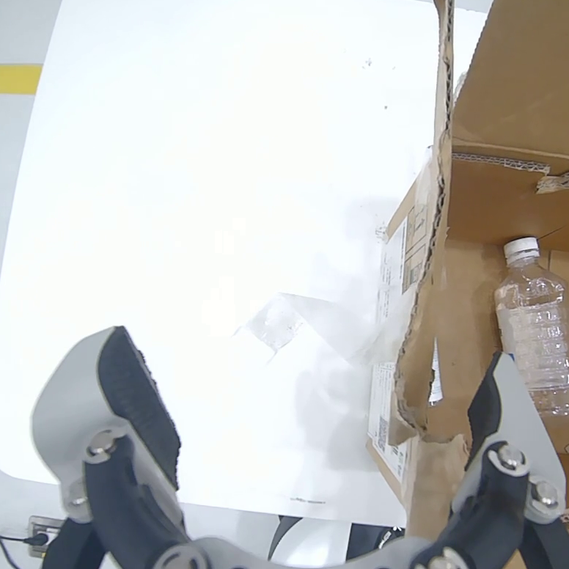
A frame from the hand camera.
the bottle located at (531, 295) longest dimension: 18.0 cm
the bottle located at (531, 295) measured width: 6.1 cm
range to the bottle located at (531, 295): 33.2 cm
